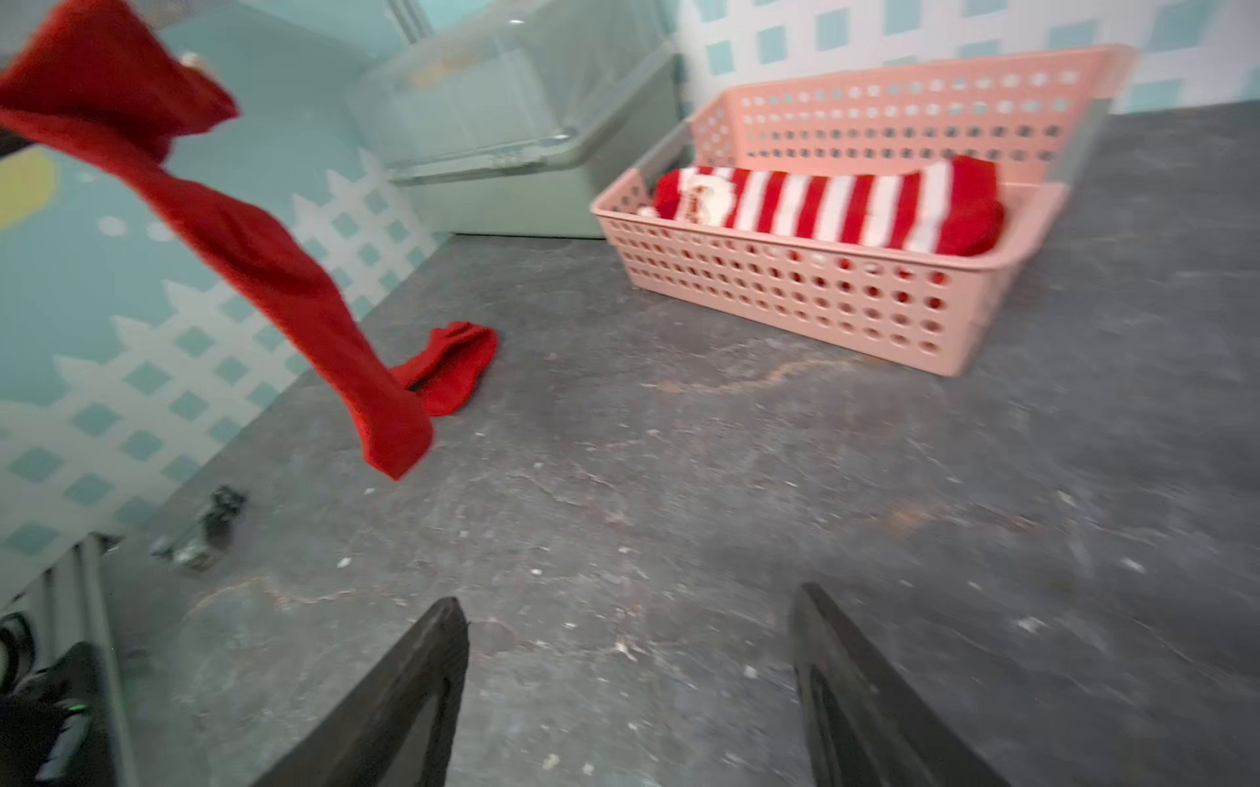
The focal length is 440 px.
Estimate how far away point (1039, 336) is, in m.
0.26
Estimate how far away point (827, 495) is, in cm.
24.2
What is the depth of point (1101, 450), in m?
0.21
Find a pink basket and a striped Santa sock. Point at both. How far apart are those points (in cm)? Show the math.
Pink basket: at (1017, 110), depth: about 31.6 cm
Striped Santa sock: at (934, 208), depth: about 28.8 cm
Gap across the image: about 11.1 cm
Depth gap = 31.6 - 28.8 = 2.8 cm
Straight-line distance = sqrt(gap across the image^2 + depth gap^2) = sqrt(11.1^2 + 2.8^2) = 11.4 cm
